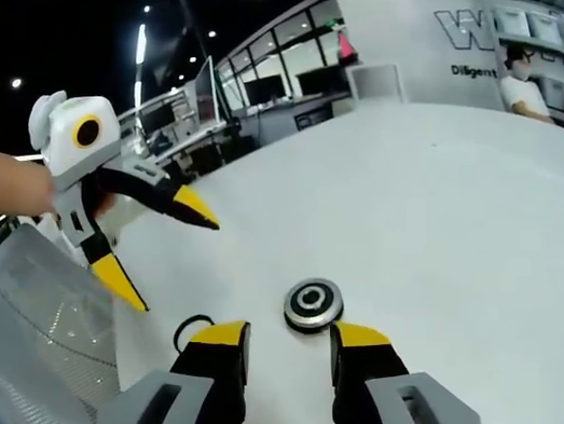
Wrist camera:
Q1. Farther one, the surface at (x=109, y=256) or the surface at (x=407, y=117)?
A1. surface at (x=407, y=117)

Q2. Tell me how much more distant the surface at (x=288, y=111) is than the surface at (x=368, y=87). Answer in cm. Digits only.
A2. 46.5

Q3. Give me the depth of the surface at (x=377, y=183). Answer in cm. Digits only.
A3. 30.0

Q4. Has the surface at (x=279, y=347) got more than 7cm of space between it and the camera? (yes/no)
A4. yes

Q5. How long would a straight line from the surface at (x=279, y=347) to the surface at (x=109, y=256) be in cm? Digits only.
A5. 13.8

